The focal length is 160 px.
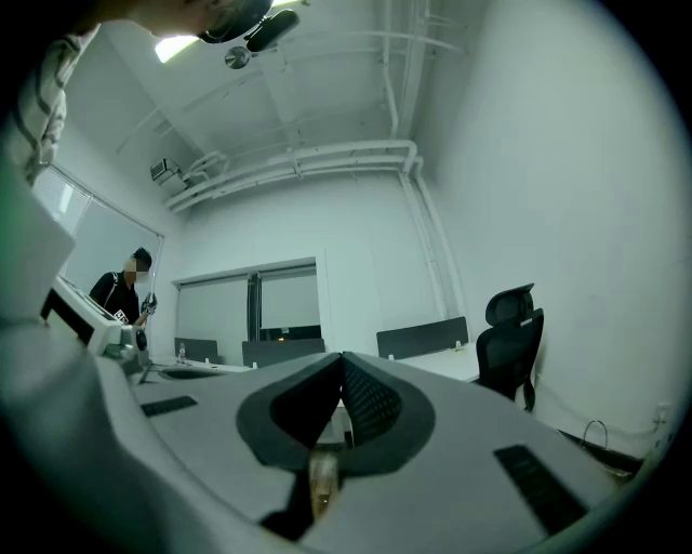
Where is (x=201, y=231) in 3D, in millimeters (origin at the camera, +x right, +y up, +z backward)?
(-2023, 628, -1855)

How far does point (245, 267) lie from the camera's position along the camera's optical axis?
1653 millimetres

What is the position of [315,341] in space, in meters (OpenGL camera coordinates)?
(-0.242, -0.553, -1.304)

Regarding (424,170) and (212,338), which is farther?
(424,170)

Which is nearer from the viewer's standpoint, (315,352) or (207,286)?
(315,352)

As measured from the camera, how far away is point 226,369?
1196 mm

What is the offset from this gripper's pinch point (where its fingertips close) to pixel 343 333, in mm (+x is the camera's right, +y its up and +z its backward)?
(-1, -463, -1291)

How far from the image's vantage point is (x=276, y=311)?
1.661 m

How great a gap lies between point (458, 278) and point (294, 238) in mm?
1694

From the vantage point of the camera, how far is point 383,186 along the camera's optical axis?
178.0 cm

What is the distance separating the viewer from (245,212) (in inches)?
72.59

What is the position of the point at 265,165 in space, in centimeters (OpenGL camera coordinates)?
(-84.3, 118.2, -146.5)

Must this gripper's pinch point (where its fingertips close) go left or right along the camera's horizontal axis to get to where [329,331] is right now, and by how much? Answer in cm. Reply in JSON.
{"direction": "left", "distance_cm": 12.5}

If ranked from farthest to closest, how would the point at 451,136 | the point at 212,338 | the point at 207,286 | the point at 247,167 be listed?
the point at 207,286 → the point at 212,338 → the point at 247,167 → the point at 451,136

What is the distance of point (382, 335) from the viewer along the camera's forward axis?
49.43 inches

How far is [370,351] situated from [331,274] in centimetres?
78.1

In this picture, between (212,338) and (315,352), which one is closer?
(315,352)

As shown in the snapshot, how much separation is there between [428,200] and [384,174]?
2.122 feet

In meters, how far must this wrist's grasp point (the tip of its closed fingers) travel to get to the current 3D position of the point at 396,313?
1.415

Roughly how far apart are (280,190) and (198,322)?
2012 mm

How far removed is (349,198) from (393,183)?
577 mm

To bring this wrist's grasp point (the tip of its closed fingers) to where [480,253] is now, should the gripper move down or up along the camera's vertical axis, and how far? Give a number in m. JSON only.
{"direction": "up", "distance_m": 0.240}

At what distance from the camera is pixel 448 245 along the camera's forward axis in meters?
1.466

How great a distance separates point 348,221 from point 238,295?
1514mm

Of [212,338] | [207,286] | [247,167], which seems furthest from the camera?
[207,286]

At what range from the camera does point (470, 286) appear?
4.333 feet

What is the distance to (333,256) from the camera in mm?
1590
